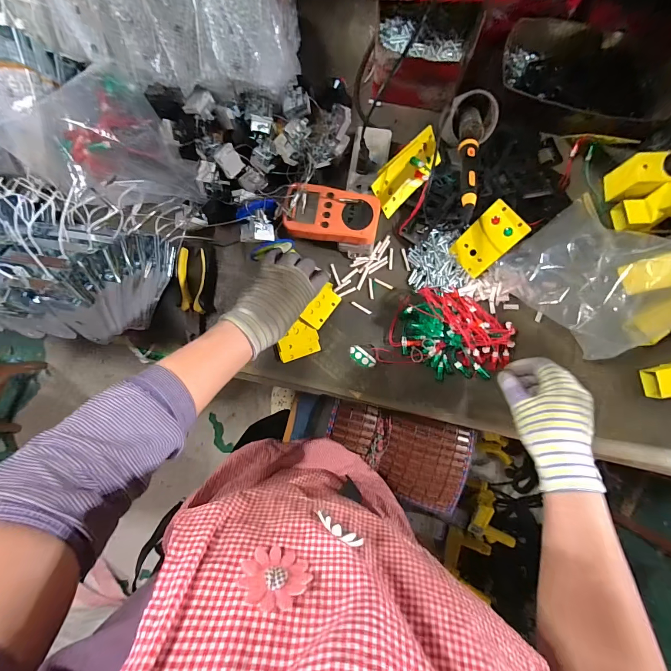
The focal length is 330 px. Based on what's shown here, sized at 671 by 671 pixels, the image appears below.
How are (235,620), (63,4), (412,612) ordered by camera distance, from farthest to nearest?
(63,4) > (412,612) > (235,620)

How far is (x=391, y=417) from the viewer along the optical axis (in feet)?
2.420

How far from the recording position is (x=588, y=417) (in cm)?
34.5

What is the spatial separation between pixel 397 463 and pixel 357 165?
1.974 ft

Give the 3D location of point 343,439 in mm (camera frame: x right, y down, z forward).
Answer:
(18, 231, 726)

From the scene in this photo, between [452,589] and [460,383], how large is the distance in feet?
0.991

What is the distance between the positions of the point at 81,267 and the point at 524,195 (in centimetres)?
56.2

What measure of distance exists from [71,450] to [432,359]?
41.6cm

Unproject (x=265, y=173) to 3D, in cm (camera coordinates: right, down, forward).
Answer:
(-10.2, -23.6, 47.7)

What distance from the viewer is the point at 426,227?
495 millimetres

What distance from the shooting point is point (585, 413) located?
34.2 cm

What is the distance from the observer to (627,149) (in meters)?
0.475

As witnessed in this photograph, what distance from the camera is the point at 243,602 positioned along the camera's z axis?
0.569 feet

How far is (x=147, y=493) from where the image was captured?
1115mm

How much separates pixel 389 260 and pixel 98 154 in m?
0.428

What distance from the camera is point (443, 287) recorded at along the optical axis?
1.625 feet

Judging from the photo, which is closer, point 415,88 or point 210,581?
point 210,581

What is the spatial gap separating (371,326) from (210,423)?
3.179 feet

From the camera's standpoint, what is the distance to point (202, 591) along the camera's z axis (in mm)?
178

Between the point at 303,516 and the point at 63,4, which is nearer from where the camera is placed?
the point at 303,516

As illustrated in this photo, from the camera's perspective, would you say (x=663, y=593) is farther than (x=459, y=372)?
Yes

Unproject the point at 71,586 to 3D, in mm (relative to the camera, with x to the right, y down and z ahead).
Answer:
(-168, 160, 209)

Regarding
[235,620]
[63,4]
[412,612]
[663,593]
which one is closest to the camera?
[235,620]
